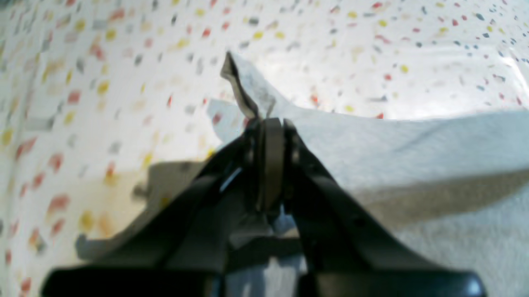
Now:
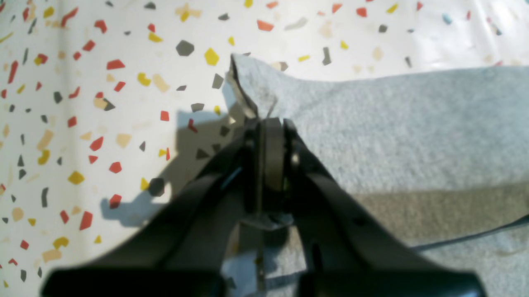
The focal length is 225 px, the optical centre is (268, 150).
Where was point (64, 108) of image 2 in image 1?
out of view
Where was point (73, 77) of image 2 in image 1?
[13, 208]
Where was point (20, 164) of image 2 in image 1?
out of view
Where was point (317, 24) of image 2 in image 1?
hidden
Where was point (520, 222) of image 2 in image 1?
out of view
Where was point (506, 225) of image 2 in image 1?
out of view
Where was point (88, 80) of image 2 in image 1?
[29, 213]
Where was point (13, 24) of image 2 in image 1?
out of view
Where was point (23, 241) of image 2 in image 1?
out of view
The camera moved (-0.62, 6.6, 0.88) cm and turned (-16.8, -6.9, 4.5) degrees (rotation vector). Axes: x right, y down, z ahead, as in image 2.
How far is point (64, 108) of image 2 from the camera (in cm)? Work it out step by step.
Match in image 1: out of view, so can't triangulate
Estimated depth ~ 18.3 cm
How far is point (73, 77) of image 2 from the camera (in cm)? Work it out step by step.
Match in image 1: (13, 208)
Lens distortion: too large to triangulate
Estimated depth ~ 18.6 cm
